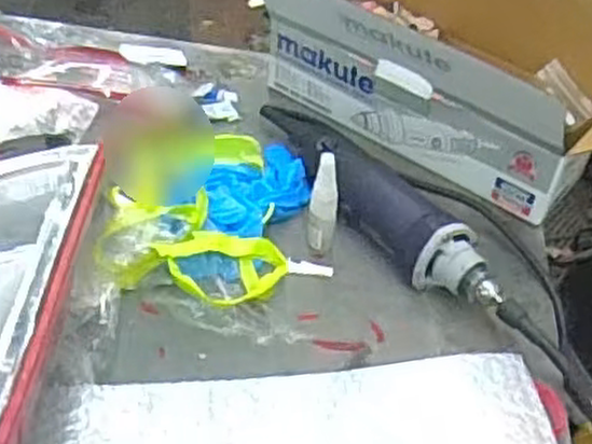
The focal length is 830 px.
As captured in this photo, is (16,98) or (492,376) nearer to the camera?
(492,376)

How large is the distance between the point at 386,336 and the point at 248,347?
0.109m

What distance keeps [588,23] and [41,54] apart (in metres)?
0.543

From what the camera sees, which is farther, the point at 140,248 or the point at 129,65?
the point at 129,65

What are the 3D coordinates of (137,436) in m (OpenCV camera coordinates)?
(-0.105, 0.142, 0.551)

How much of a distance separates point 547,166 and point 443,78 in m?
0.118

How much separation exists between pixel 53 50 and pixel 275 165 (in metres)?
0.298

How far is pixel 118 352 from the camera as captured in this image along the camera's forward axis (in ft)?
1.980

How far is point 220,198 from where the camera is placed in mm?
693

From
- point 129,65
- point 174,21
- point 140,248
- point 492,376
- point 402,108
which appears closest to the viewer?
point 492,376

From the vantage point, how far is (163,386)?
575 millimetres

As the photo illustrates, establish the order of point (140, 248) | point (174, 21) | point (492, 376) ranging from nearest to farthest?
point (492, 376), point (140, 248), point (174, 21)

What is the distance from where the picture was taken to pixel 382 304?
2.183 feet

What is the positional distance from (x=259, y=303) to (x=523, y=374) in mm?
206

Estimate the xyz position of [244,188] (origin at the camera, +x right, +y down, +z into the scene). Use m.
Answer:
(-0.044, -0.029, 0.706)

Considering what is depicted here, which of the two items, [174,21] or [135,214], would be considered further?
[174,21]

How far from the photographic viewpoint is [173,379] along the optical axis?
580 millimetres

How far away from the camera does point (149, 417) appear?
560 mm

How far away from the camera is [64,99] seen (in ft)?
2.617

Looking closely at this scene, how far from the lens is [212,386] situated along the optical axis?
1.891ft

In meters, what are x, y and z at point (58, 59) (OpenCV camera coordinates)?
(-0.244, -0.167, 0.861)

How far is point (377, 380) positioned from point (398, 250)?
0.482 ft

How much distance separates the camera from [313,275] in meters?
0.682
